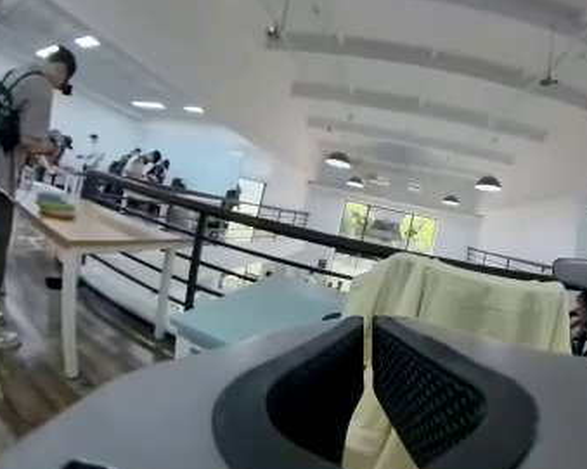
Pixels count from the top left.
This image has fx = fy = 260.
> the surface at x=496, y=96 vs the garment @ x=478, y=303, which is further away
surface at x=496, y=96
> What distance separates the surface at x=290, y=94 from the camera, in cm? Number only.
545.3
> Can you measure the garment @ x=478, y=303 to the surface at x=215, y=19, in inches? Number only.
163.9
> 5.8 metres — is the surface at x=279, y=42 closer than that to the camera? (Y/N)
Y
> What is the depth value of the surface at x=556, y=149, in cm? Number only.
329.8
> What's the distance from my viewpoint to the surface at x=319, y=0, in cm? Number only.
263.7
